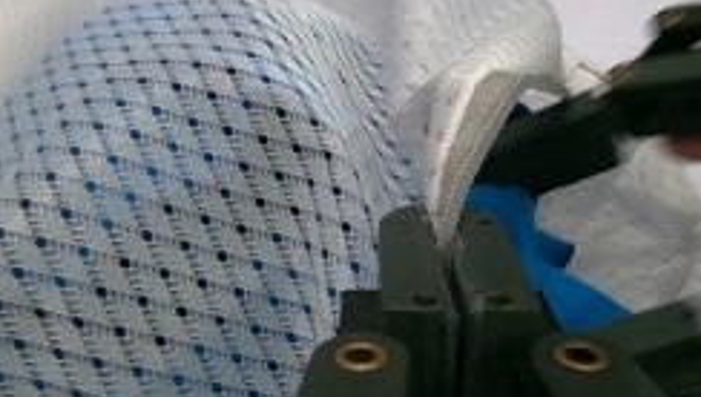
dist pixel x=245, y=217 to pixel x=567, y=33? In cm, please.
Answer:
23.5 centimeters
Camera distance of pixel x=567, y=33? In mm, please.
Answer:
312 millimeters
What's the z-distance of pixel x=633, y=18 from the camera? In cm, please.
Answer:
32.6 centimeters
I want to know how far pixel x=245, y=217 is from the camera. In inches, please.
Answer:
5.4 inches
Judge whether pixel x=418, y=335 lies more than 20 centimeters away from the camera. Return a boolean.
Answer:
False
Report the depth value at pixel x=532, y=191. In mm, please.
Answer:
177 millimeters
